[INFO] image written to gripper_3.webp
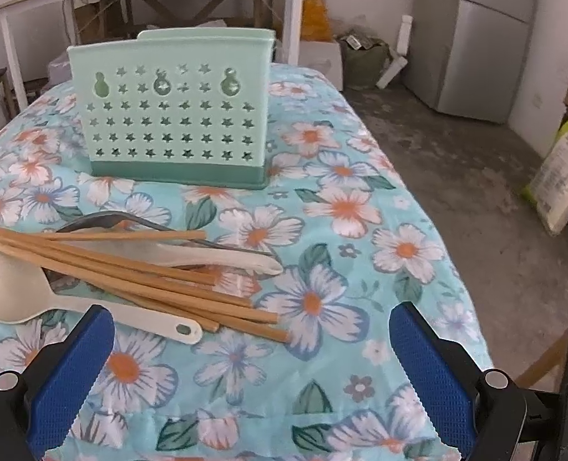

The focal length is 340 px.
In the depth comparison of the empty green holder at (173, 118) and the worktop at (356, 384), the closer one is the worktop.
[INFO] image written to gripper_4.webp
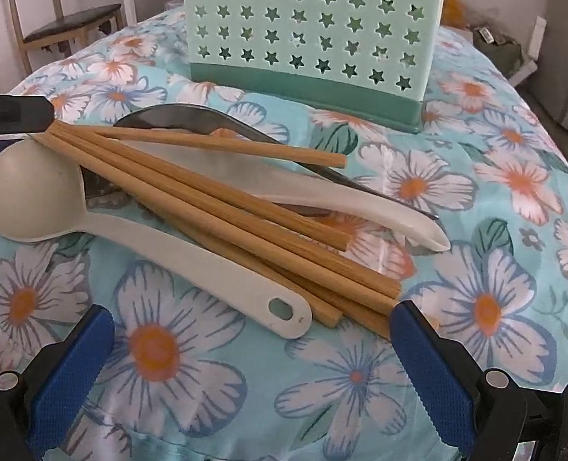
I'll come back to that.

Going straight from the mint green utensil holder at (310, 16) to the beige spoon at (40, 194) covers 18.8cm.
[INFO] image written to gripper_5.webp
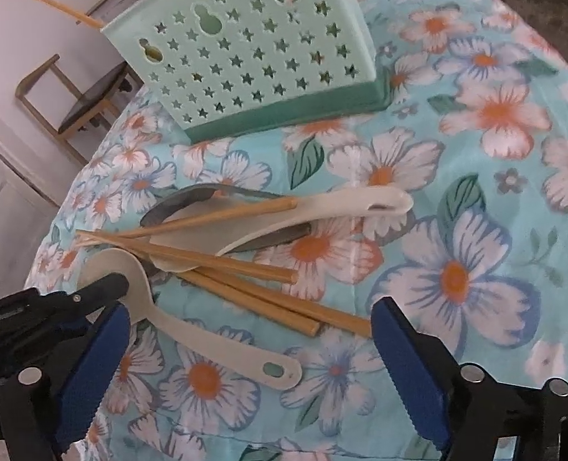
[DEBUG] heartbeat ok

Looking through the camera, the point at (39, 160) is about 128.6cm away.
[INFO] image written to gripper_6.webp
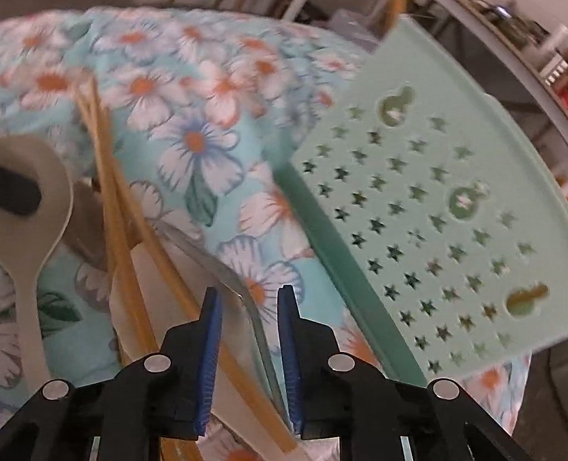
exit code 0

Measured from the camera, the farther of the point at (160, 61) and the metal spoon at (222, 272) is the point at (160, 61).
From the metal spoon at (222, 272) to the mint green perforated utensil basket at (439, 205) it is 11.2cm.
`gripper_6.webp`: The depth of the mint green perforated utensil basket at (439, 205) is 15.8cm.
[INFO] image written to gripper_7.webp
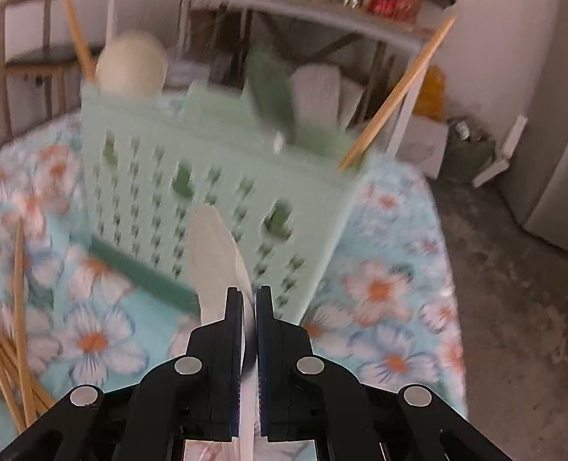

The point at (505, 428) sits 67.9cm from the camera.
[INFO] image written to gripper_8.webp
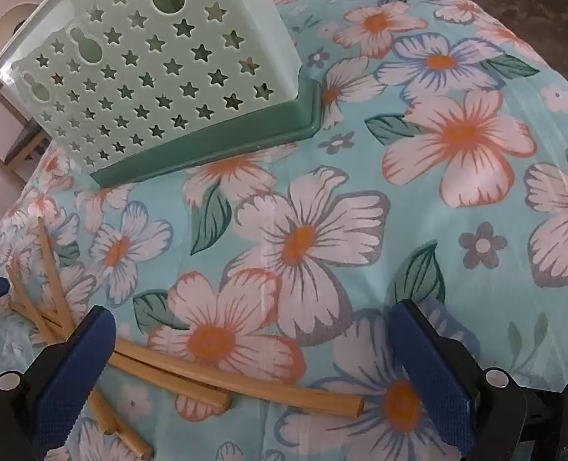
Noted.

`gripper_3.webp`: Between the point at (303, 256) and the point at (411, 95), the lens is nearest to the point at (303, 256).
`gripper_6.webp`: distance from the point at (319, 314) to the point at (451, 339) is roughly 7.7cm
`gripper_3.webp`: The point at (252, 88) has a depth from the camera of 25.8cm.
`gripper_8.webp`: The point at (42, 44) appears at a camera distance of 13.6cm.
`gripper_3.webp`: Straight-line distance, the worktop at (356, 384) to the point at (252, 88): 22.8cm.
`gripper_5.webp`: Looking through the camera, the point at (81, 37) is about 141.2cm away.
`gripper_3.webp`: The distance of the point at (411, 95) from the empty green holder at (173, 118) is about 214.2cm.
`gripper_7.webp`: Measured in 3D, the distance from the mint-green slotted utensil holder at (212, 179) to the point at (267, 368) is 10.9cm.
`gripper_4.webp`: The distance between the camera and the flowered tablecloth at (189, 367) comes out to 10.1cm.
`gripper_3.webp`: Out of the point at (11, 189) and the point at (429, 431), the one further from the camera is the point at (11, 189).
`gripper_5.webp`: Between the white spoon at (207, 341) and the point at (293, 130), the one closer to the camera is the white spoon at (207, 341).
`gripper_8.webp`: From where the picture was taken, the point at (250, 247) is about 14.6cm away.
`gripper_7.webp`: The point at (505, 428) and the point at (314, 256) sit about 96.0cm from each other.
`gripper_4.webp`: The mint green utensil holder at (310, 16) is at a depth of 18.6cm.
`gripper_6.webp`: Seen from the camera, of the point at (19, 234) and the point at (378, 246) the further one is the point at (378, 246).
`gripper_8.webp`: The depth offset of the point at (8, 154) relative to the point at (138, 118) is 95.9cm.
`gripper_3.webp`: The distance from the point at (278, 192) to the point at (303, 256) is 8.0cm.
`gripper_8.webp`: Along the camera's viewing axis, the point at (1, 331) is 19.7cm out.
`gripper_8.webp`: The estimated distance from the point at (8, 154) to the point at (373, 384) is 168.7cm.
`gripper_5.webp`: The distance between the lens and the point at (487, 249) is 12.9cm.
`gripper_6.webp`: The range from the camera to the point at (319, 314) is 18.6cm.
